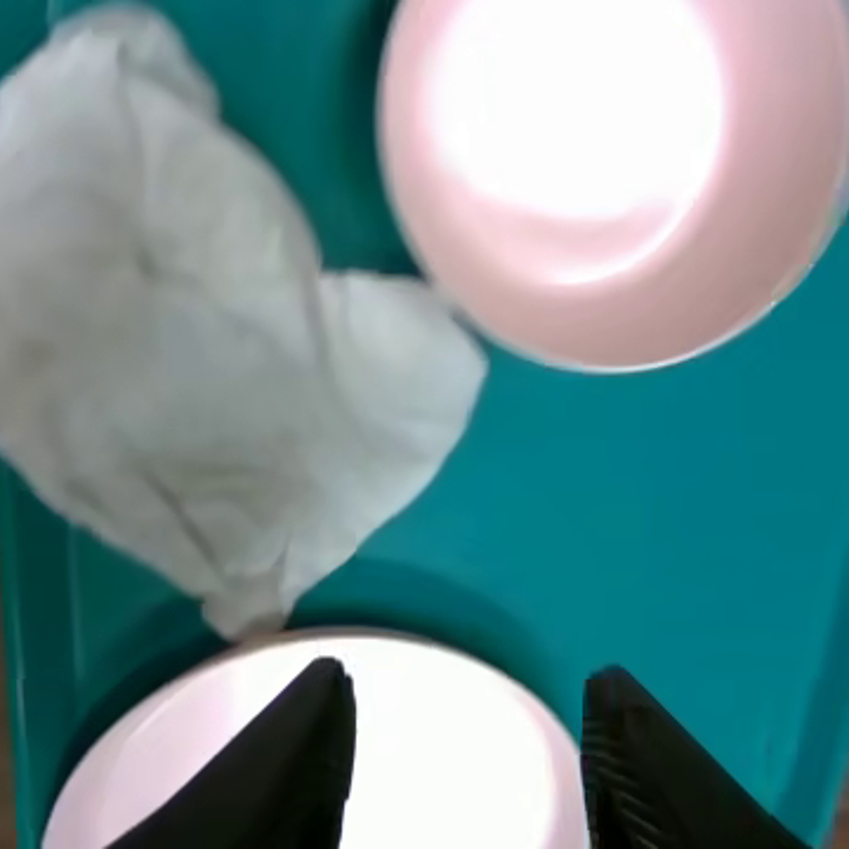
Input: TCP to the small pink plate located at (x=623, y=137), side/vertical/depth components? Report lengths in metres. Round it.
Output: Right: 0.04 m / up: 0.05 m / forward: 0.16 m
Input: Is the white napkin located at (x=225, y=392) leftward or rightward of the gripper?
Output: Left
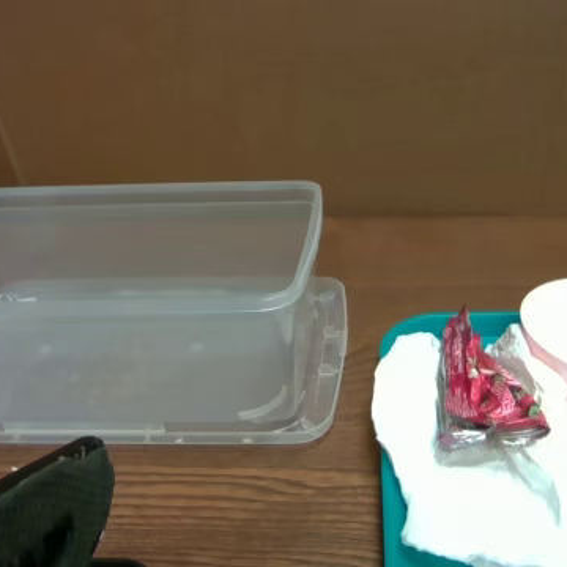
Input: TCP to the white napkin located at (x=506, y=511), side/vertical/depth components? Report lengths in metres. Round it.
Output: Right: 0.07 m / down: 0.14 m / forward: 0.11 m
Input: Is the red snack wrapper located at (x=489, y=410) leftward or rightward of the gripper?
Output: Right
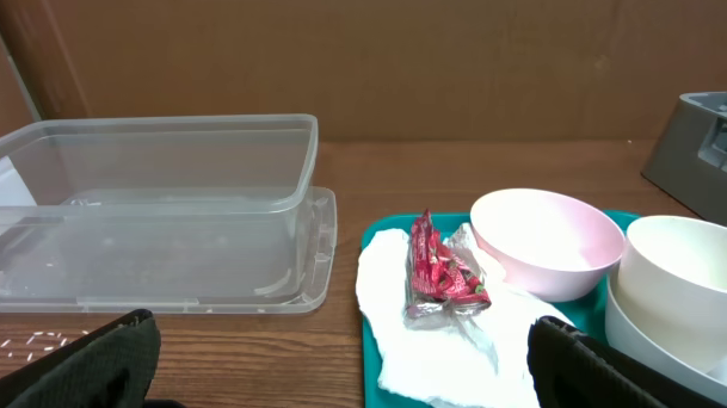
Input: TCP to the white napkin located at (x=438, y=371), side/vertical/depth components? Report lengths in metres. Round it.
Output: Right: 0.06 m / down: 0.14 m / forward: 0.10 m
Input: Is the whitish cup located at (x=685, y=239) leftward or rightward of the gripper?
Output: Right
